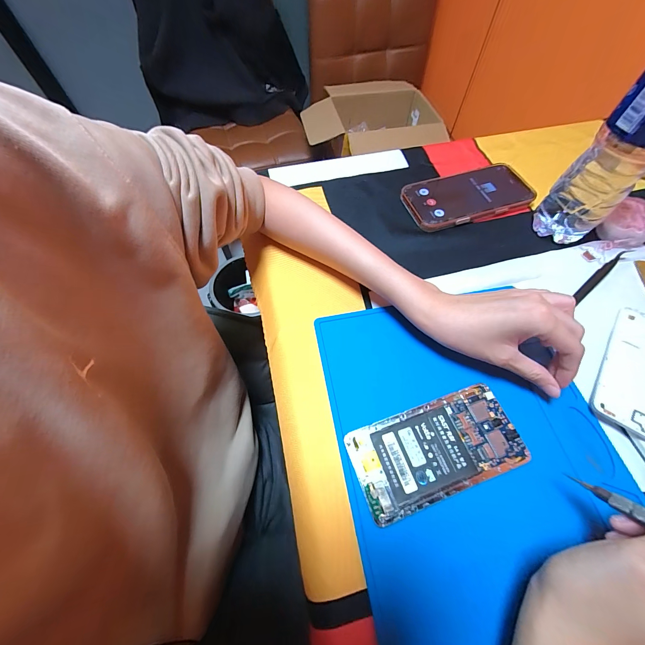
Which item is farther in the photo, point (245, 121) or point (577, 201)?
point (245, 121)

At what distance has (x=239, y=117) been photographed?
1.089m

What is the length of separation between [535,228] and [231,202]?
1.213 ft

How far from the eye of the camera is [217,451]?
1.239ft

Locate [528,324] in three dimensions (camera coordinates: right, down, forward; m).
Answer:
(0.161, 0.001, 0.229)

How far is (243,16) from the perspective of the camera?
0.932 metres

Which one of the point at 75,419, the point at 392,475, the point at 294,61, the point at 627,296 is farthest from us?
the point at 294,61

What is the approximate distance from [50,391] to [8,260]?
77mm

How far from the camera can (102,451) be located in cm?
22.1

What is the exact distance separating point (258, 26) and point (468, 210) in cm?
108.6

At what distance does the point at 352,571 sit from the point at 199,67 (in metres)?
1.414

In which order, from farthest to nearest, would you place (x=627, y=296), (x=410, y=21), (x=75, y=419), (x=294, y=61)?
(x=294, y=61) → (x=410, y=21) → (x=627, y=296) → (x=75, y=419)

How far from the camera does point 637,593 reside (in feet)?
0.469

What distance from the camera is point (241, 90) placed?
106.7 centimetres

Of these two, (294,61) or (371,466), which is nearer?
(371,466)

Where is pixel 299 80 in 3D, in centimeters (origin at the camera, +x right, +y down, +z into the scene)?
(-8.7, -90.2, 109.5)

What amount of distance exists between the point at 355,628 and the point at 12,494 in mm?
228

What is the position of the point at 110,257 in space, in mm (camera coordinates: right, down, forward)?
(-149, -46, 206)

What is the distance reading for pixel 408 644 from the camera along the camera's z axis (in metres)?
0.192

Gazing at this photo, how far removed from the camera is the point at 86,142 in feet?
0.604

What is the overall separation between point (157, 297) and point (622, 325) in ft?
1.497

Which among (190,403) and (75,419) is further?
(190,403)

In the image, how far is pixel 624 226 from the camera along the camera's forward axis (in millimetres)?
349
